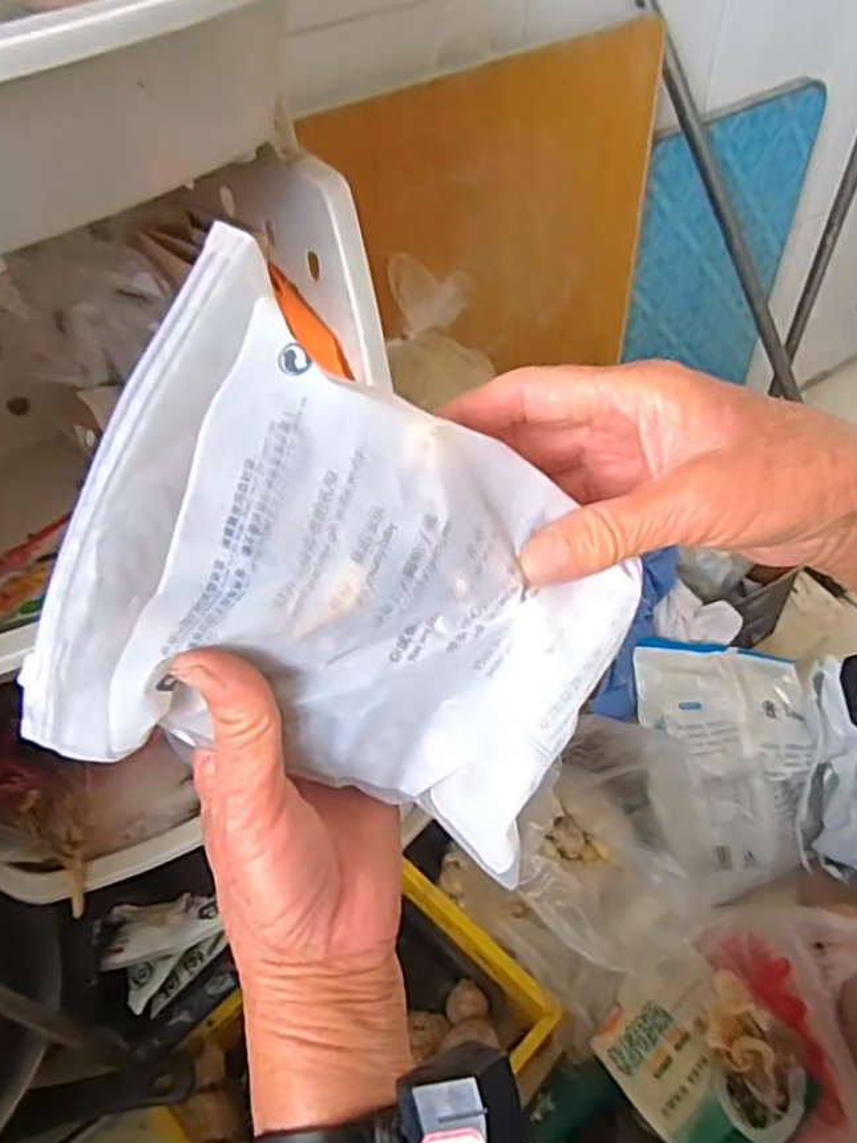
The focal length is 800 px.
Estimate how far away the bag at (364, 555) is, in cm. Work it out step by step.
Opposite edges: (97, 446), (606, 672)
Actual size ≈ 18.7 cm
Apparent size = √((606 - 97)² + (672 - 446)²) = 557 px
Depth = focal length · actual size / apparent size = 800 · 18.7 / 557 = 26.9 cm
